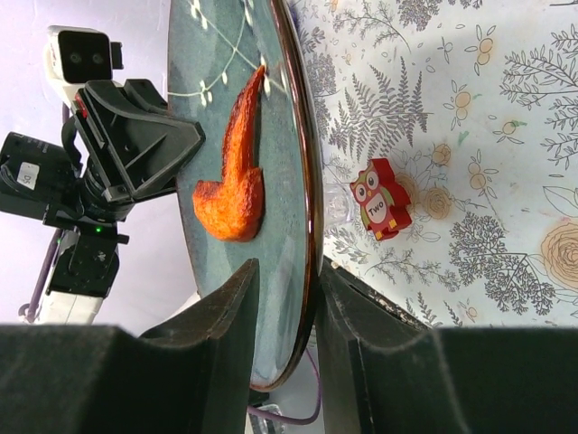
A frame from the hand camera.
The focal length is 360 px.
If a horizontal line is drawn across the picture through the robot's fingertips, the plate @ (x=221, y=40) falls above it.
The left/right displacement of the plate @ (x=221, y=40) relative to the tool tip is 3 cm to the left.
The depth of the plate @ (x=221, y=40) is 18 cm.
